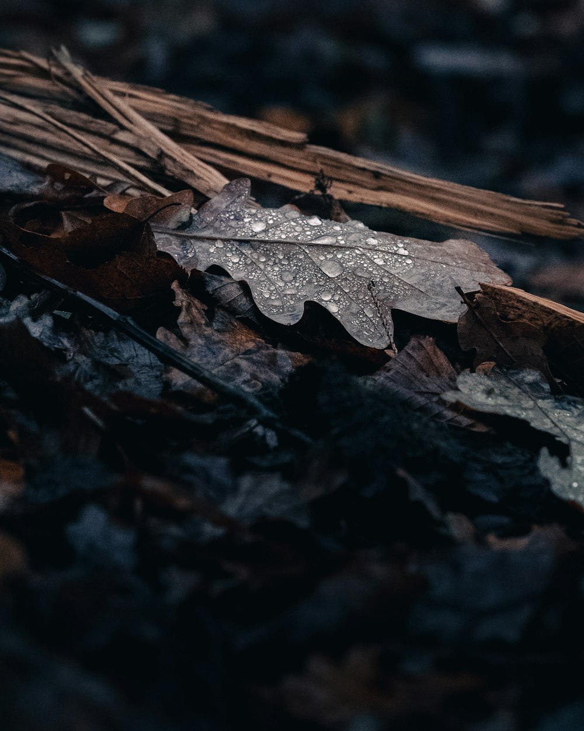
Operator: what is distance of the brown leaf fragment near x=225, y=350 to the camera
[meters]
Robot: 0.215
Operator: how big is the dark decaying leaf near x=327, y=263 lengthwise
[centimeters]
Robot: 10.3
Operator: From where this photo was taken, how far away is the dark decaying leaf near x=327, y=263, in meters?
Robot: 0.235
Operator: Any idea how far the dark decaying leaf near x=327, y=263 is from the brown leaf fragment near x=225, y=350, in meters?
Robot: 0.043
